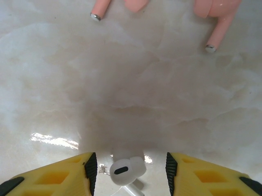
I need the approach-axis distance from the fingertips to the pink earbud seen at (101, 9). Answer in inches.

1.1 in

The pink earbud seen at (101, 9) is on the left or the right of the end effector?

left

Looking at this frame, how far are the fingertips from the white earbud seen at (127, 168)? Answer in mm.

6 mm

